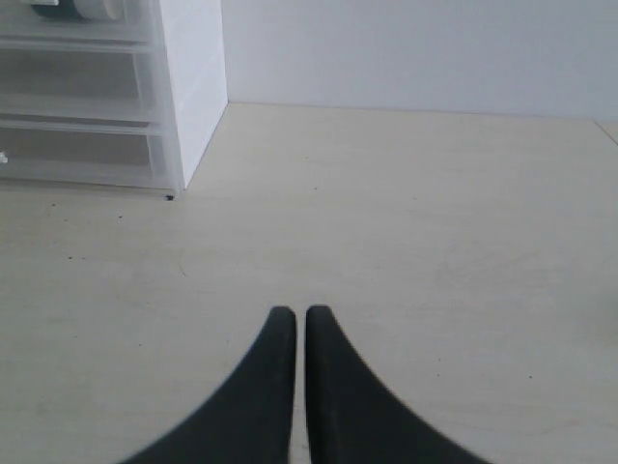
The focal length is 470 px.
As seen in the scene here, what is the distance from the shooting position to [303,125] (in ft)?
2.062

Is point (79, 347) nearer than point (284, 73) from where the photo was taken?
Yes

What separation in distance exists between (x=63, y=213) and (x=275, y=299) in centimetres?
23.1

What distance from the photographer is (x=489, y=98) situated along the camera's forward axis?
0.652 meters

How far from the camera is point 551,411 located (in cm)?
29.8

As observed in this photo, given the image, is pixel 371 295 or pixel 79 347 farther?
pixel 371 295

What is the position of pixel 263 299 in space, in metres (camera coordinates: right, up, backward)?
(-0.034, -0.067, -0.368)

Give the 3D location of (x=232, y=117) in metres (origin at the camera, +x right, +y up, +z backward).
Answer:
(-0.101, 0.128, -0.641)

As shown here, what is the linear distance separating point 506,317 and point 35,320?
0.345 m

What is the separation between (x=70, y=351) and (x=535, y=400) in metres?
0.305

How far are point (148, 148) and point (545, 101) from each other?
20.46 inches

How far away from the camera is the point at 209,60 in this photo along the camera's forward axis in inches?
21.96

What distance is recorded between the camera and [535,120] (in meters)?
0.663

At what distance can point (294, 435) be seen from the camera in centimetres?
27.4

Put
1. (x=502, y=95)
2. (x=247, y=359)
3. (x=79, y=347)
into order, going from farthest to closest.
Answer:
(x=502, y=95), (x=79, y=347), (x=247, y=359)

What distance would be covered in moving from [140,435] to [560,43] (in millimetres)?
627

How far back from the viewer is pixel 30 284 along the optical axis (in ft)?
1.225

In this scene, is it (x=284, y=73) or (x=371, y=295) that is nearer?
(x=371, y=295)

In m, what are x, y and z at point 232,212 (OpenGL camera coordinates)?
(-0.073, 0.000, -0.462)

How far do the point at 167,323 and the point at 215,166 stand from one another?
0.228m

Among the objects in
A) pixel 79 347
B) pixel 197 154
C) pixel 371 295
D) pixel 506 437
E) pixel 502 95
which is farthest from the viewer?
pixel 502 95

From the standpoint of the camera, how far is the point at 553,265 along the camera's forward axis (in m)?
0.413

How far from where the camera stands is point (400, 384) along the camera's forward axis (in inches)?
12.22
